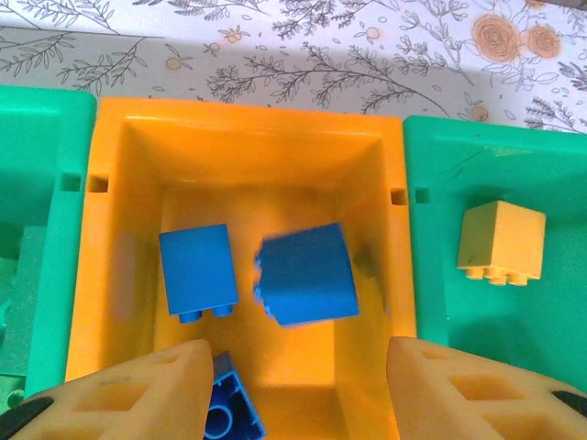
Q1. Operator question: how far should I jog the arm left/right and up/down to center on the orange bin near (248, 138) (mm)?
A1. left: 20 millimetres and up: 40 millimetres

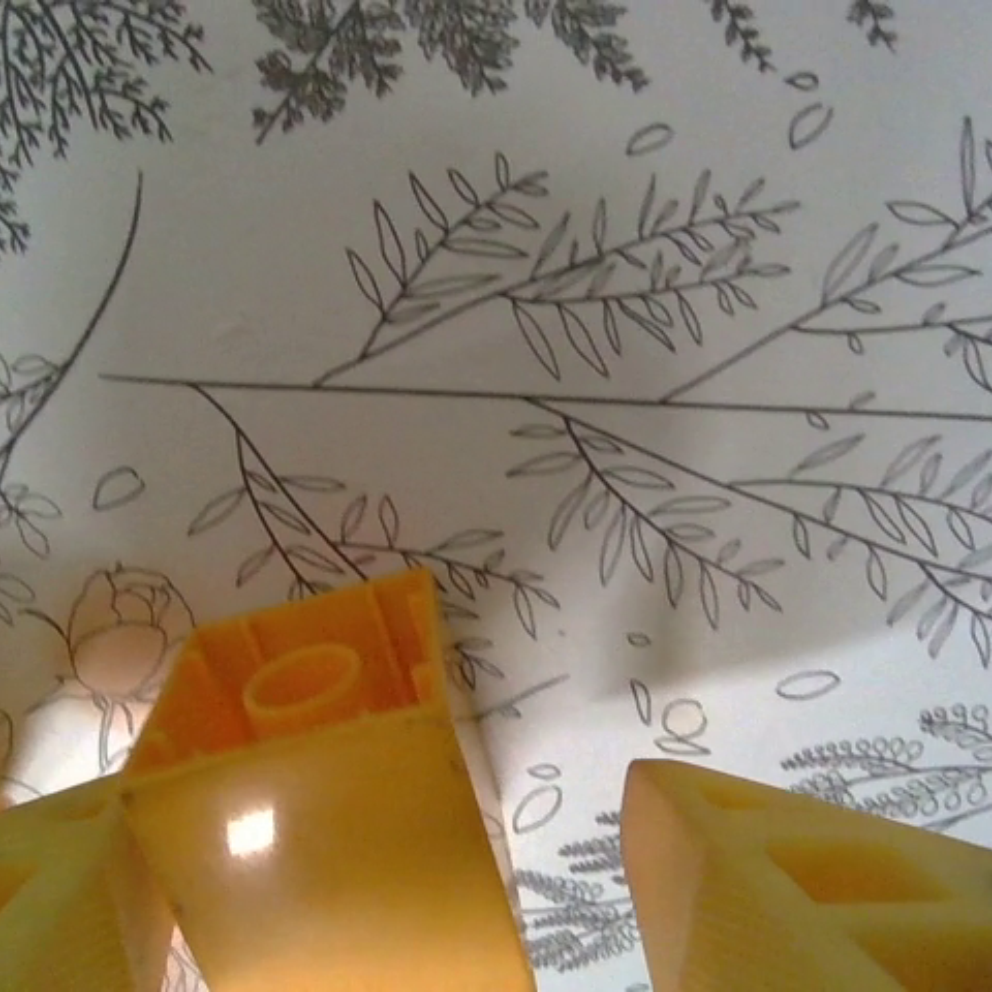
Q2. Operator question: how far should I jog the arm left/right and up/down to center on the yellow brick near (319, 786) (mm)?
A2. left: 8 millimetres and up: 14 millimetres

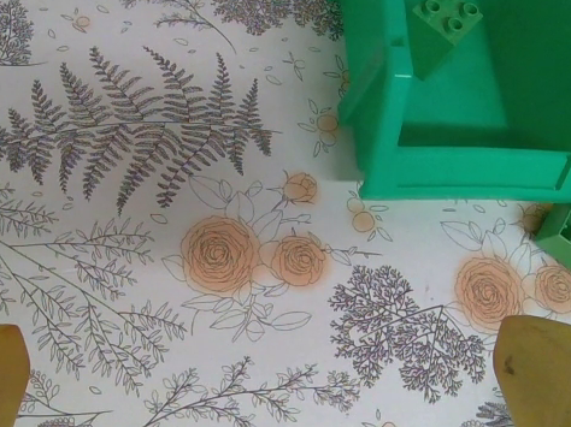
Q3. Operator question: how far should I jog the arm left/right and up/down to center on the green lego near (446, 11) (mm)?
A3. right: 108 millimetres and up: 39 millimetres

